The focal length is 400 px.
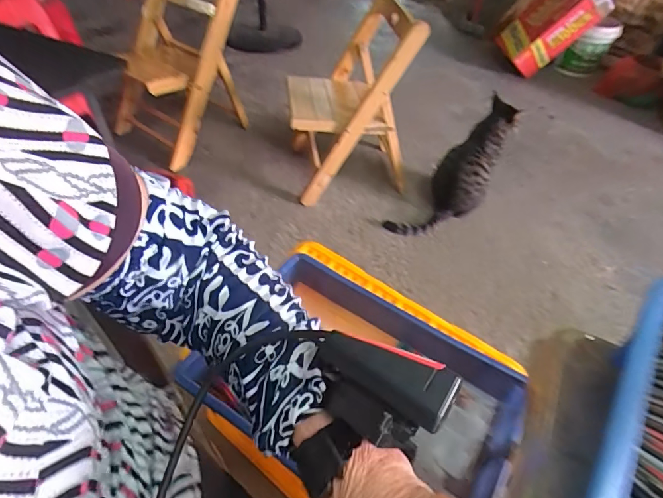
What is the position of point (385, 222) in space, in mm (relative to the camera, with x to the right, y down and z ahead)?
(166, -83, 1241)

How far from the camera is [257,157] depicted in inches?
59.47

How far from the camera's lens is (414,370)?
199 millimetres

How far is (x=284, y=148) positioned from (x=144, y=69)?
0.56m

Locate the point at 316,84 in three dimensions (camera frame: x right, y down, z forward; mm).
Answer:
(-45, -511, 1230)

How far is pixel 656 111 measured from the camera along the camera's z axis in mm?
1698

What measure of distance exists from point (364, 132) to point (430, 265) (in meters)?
0.43

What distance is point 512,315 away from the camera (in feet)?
3.39

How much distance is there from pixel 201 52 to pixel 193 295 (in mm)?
1454

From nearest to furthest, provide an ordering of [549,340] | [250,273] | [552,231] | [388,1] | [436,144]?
[250,273] < [549,340] < [388,1] < [552,231] < [436,144]

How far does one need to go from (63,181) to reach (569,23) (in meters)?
2.11

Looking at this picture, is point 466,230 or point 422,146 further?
point 422,146

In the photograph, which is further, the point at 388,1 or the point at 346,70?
the point at 346,70

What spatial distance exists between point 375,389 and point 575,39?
7.017 ft

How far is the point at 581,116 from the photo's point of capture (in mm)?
1623

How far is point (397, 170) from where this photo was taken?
1.41 m

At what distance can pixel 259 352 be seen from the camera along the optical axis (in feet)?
0.80

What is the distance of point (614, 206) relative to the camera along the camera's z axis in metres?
1.30

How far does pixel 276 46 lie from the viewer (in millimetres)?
2026

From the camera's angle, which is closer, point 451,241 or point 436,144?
point 451,241

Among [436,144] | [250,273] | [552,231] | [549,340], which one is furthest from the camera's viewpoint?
[436,144]

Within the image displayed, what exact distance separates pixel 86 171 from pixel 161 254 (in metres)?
0.07

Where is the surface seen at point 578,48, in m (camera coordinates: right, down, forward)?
(1.142, -0.926, 1.798)
